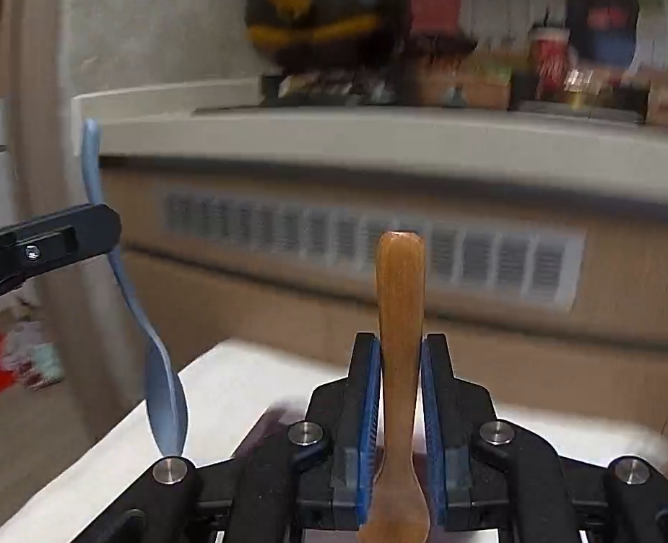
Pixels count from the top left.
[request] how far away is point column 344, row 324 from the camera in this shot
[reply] About 571 mm
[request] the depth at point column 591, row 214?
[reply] About 375 mm
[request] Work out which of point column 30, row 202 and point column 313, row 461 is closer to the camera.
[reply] Point column 313, row 461
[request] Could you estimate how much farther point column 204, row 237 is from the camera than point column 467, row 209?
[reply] About 201 mm
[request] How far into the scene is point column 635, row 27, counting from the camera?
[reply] About 664 mm
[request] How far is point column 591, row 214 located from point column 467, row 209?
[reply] About 128 mm
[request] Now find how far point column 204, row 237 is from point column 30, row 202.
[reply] About 364 mm
